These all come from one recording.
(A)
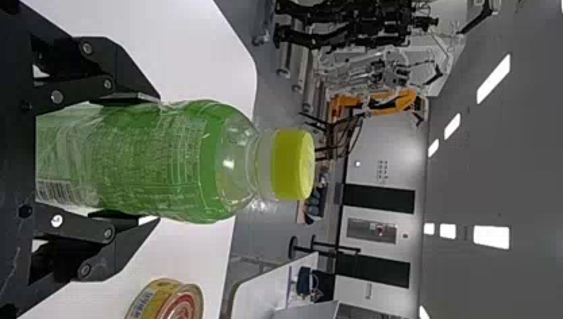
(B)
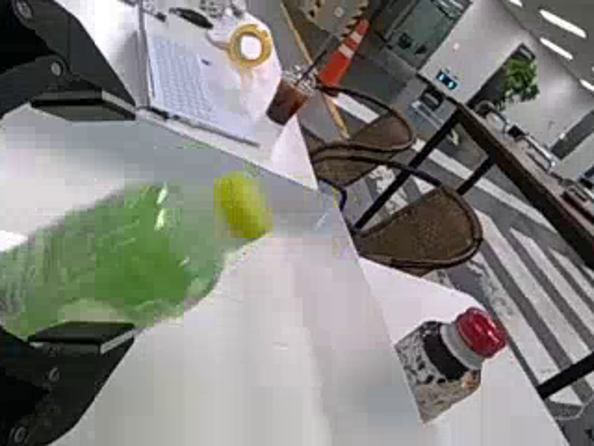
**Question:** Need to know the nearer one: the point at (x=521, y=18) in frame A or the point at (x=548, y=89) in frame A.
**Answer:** point at (x=548, y=89) in frame A

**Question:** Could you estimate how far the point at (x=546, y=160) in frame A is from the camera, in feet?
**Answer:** 10.2

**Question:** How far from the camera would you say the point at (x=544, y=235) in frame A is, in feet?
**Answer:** 9.8

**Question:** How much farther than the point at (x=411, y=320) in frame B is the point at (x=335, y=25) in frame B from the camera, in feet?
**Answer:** 22.2

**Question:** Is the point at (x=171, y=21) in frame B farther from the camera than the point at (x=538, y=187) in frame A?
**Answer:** No.

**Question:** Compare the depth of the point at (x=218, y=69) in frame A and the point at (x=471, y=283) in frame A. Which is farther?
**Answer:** point at (x=471, y=283) in frame A

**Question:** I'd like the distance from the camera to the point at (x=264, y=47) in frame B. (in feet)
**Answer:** 3.8

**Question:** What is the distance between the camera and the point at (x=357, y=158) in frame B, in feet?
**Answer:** 4.7

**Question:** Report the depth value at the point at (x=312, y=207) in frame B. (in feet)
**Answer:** 1.4

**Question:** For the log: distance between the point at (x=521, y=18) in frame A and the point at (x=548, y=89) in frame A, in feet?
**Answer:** 5.0

